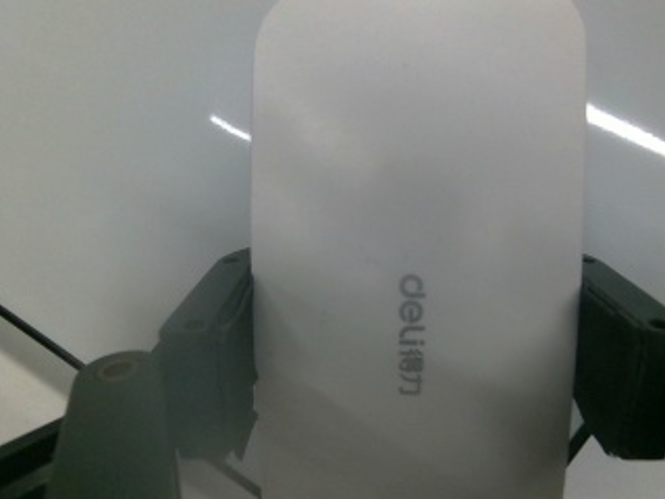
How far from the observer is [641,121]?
9.8 centimetres

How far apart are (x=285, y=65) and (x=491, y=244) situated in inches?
1.96

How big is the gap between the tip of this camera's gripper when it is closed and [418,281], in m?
0.030

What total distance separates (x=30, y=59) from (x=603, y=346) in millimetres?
161

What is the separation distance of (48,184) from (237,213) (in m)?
0.059

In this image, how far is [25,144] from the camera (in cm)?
13.5

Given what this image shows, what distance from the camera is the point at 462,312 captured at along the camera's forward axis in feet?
0.264

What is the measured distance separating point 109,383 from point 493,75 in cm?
7.8

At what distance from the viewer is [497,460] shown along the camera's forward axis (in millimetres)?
83

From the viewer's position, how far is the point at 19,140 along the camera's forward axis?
5.34 inches

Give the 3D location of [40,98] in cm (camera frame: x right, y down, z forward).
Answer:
(-8.2, -4.3, 13.3)

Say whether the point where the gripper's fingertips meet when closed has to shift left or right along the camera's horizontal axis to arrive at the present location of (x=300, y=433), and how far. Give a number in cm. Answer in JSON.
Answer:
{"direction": "left", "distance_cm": 2.3}

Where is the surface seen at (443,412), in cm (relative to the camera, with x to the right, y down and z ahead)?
(2.1, 3.0, 8.3)

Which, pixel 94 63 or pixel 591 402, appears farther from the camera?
pixel 94 63

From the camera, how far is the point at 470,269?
80 millimetres

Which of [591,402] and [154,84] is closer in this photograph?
[591,402]

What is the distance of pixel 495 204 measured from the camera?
3.09 inches

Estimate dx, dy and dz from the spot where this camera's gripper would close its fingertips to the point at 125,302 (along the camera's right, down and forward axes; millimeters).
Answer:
(-75, 9, 21)

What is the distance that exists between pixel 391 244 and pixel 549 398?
0.041 metres

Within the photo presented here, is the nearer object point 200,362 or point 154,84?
point 200,362

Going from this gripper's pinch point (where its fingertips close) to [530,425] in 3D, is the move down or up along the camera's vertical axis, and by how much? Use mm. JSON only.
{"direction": "down", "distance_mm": 26}

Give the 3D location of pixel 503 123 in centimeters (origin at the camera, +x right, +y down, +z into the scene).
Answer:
(3.0, -2.2, 7.7)

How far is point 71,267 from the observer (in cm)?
13.6

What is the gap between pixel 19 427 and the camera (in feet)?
0.502
